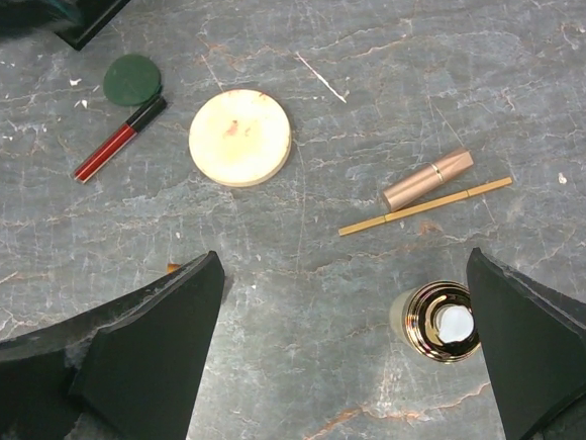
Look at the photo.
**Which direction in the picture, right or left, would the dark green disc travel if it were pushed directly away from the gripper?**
left

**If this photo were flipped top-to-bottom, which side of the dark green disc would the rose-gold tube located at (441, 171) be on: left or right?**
right

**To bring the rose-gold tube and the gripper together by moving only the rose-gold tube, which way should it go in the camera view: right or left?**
left

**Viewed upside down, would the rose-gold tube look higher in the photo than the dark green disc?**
yes

